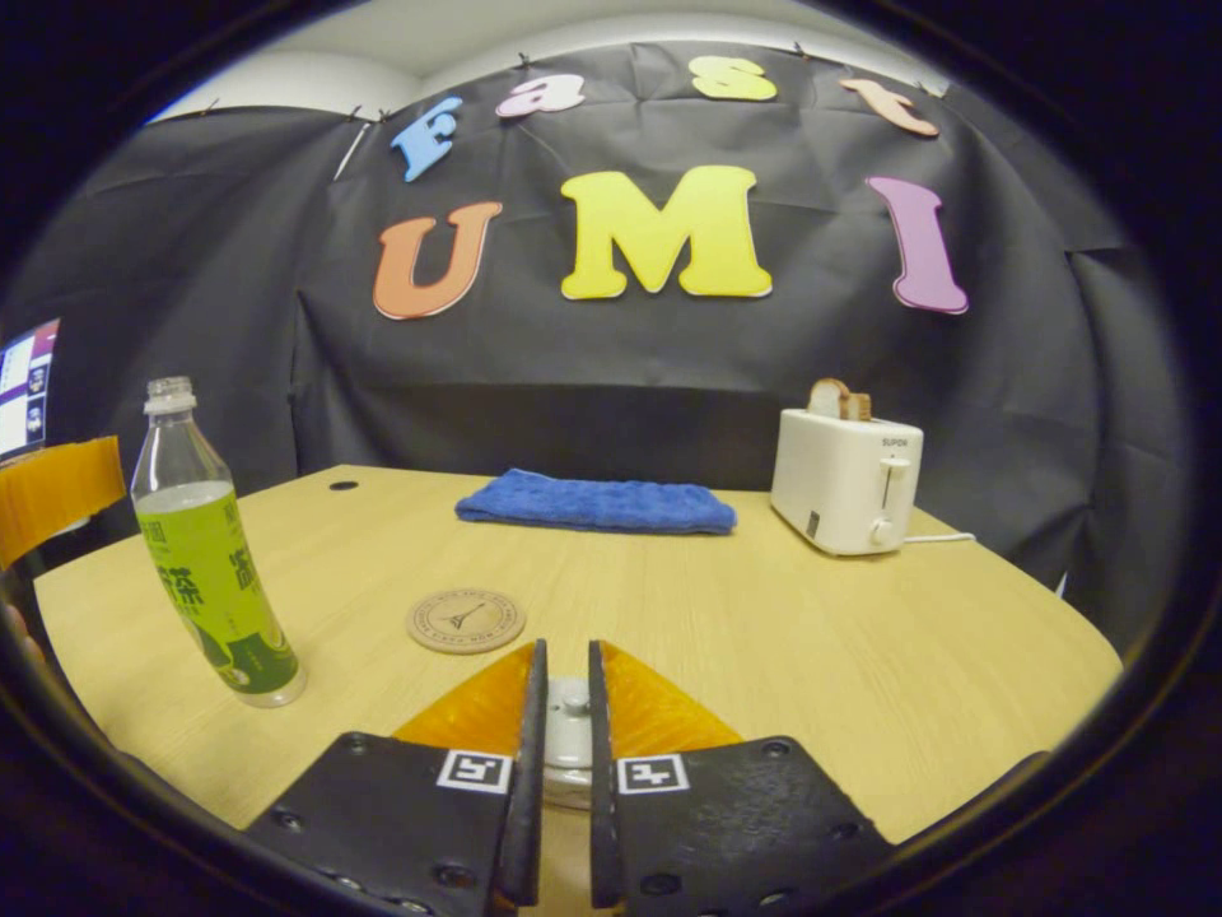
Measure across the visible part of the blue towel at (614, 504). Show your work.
True size ≈ 35.3 cm
Edge pixels: (475, 493), (735, 514)
Apparent size = √((735 - 475)² + (514 - 493)²) = 261 px
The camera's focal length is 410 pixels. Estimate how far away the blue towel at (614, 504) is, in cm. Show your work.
Depth = focal length × true size / apparent size = 410 × 35.3 / 261 = 55.5 cm
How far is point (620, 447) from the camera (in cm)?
67.2
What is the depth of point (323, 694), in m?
0.178
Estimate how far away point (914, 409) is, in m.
0.500
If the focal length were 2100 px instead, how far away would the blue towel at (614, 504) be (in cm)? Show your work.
Depth = focal length × true size / apparent size = 2100 × 35.3 / 261 = 284.0 cm
